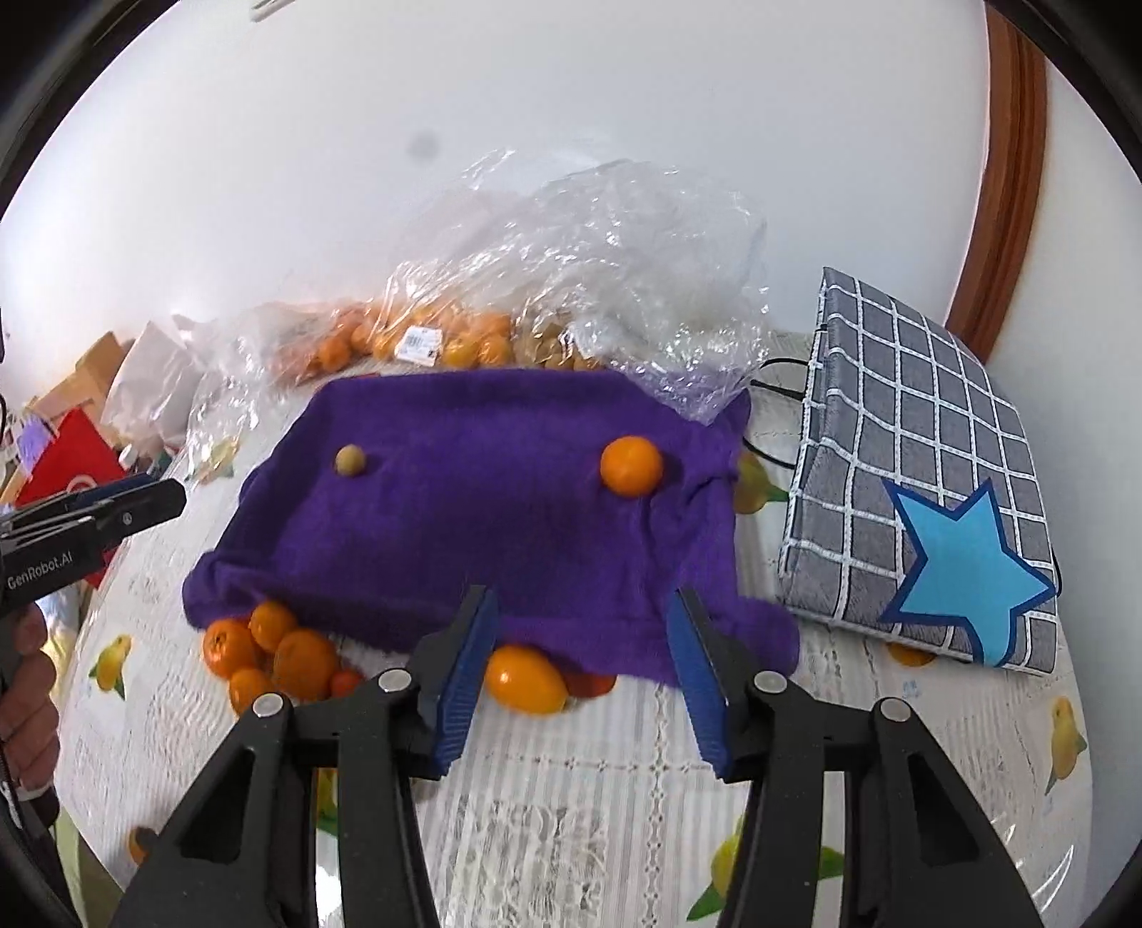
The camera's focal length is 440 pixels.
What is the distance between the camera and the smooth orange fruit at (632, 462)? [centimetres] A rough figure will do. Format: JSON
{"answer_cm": 27}
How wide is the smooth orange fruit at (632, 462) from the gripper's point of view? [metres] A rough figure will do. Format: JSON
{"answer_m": 0.04}
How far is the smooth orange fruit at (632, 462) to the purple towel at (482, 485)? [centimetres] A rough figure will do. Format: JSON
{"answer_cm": 10}
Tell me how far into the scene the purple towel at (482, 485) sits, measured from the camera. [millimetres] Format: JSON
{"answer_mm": 297}
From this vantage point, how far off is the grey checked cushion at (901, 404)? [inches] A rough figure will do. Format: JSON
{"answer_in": 11}
